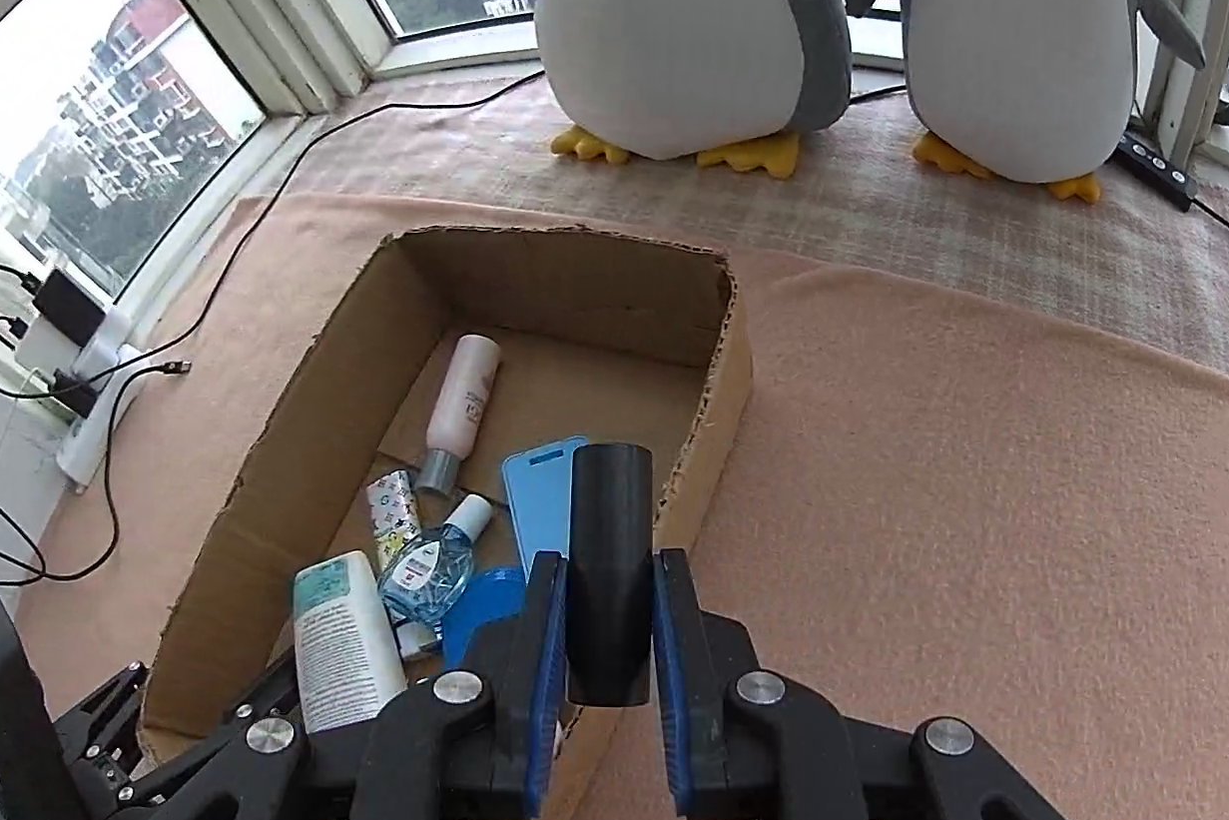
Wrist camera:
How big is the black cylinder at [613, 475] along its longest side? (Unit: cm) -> Estimated 5.2 cm.
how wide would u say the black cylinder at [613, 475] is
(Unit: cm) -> That'd be about 1.6 cm.
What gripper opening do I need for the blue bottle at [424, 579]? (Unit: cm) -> I'd put it at 2.5 cm.
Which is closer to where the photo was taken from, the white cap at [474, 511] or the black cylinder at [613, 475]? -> I'd say the black cylinder.
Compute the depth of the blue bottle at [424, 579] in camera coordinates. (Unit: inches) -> It's about 8.3 in away.
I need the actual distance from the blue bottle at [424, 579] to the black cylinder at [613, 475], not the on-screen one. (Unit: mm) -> My estimate is 122 mm.
